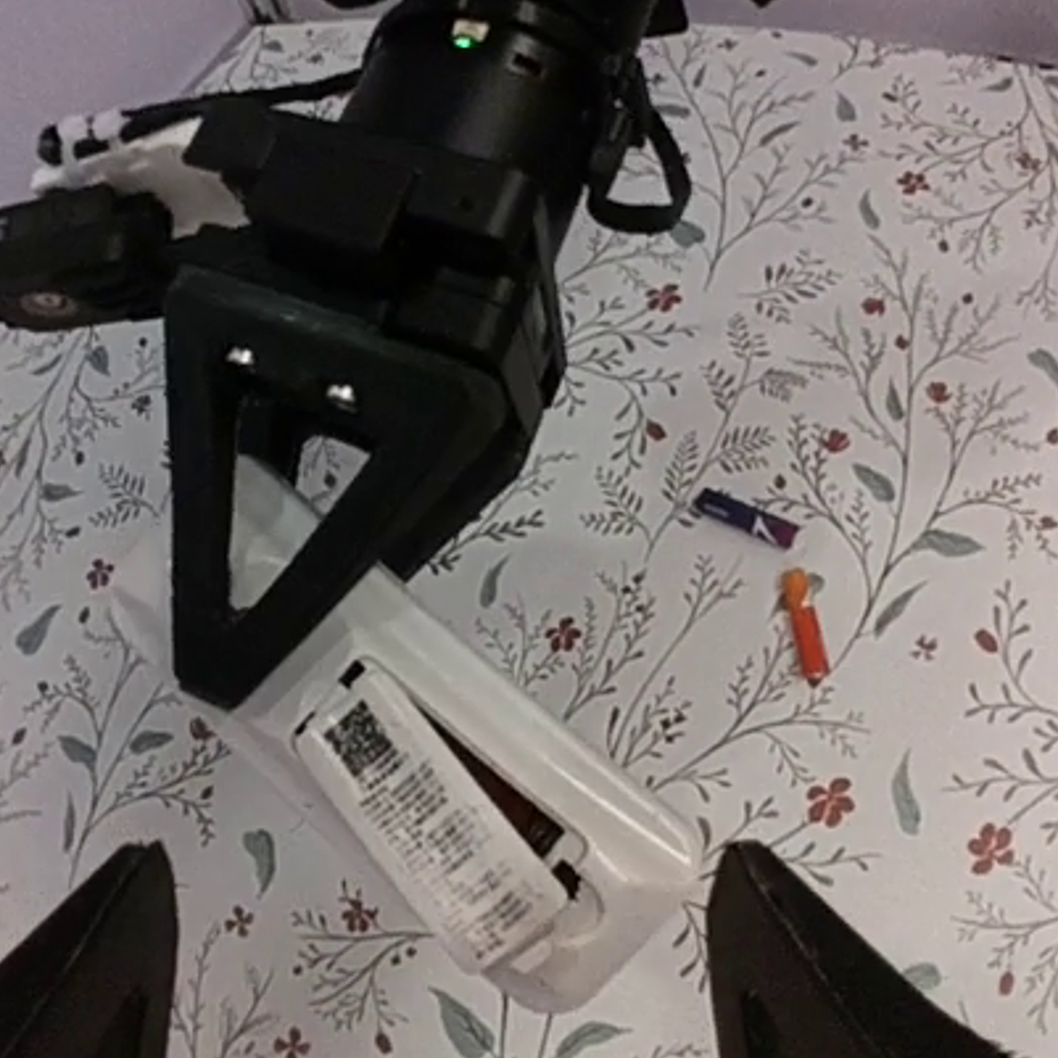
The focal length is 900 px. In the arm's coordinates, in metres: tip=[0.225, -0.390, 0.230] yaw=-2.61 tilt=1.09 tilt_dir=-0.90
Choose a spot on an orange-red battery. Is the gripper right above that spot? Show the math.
Orange-red battery: at (806, 626)
Spot straight below the gripper: (537, 940)
Error right in the image ≈ 0.083 m
Error up in the image ≈ 0.117 m
Image right, in the arm's axes = (cos(yaw), sin(yaw)) = (cos(-2.61), sin(-2.61)) = (-0.862, -0.507)
Image up, in the arm's axes = (-sin(yaw), cos(yaw)) = (0.507, -0.862)
Move = error right * image right + error up * image up = 0.083 * (-0.862, -0.507) + 0.117 * (0.507, -0.862) = (-0.012, -0.143) m
Goal = tip + move = (0.225, -0.390) + (-0.012, -0.143) = (0.213, -0.533) m
Length of the move = sqrt((-0.012)^2 + (-0.143)^2) = 0.144 m
Lined up (within 0.02 m)? 0.144 >= 0.02, so no
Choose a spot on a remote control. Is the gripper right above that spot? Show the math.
Remote control: at (473, 832)
Spot straight below the gripper: (537, 940)
Error right in the image ≈ -0.009 m
Error up in the image ≈ 0.019 m
Image right, in the arm's axes = (cos(yaw), sin(yaw)) = (cos(-2.61), sin(-2.61)) = (-0.862, -0.507)
Image up, in the arm's axes = (-sin(yaw), cos(yaw)) = (0.507, -0.862)
Move = error right * image right + error up * image up = -0.009 * (-0.862, -0.507) + 0.019 * (0.507, -0.862) = (0.017, -0.012) m
Goal = tip + move = (0.225, -0.390) + (0.017, -0.012) = (0.242, -0.402) m
Length of the move = sqrt(0.017^2 + (-0.012)^2) = 0.021 m
Lined up (within 0.02 m)? 0.021 >= 0.02, so no
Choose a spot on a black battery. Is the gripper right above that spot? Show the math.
Black battery: at (745, 515)
Spot straight below the gripper: (537, 940)
Error right in the image ≈ 0.068 m
Error up in the image ≈ 0.169 m
Image right, in the arm's axes = (cos(yaw), sin(yaw)) = (cos(-2.61), sin(-2.61)) = (-0.862, -0.507)
Image up, in the arm's axes = (-sin(yaw), cos(yaw)) = (0.507, -0.862)
Move = error right * image right + error up * image up = 0.068 * (-0.862, -0.507) + 0.169 * (0.507, -0.862) = (0.027, -0.180) m
Goal = tip + move = (0.225, -0.390) + (0.027, -0.180) = (0.252, -0.570) m
Length of the move = sqrt(0.027^2 + (-0.180)^2) = 0.182 m
Lined up (within 0.02 m)? 0.182 >= 0.02, so no
